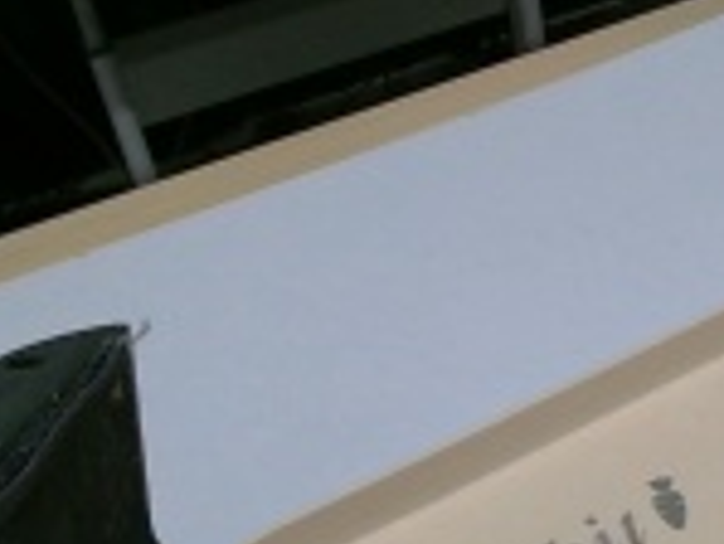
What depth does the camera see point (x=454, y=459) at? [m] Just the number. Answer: 0.290
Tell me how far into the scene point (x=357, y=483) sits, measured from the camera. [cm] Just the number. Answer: 28.2
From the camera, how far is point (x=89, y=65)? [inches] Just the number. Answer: 67.1
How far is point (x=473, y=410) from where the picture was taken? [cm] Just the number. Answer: 32.4
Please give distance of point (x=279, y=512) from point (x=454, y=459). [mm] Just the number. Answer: 54
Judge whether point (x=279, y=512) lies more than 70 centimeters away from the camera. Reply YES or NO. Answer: NO.
